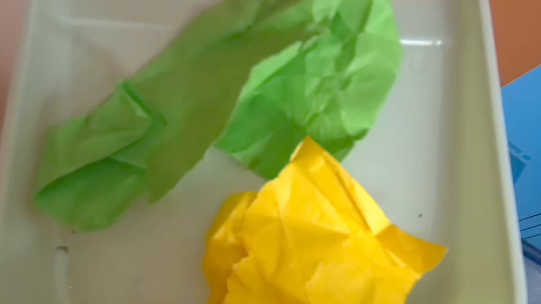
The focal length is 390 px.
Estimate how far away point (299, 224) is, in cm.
8.6
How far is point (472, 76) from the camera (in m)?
0.11
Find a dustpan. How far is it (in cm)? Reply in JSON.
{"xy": [90, 300], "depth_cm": 10.5}
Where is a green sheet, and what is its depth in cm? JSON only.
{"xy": [280, 66], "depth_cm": 10.4}
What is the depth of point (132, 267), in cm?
10.8
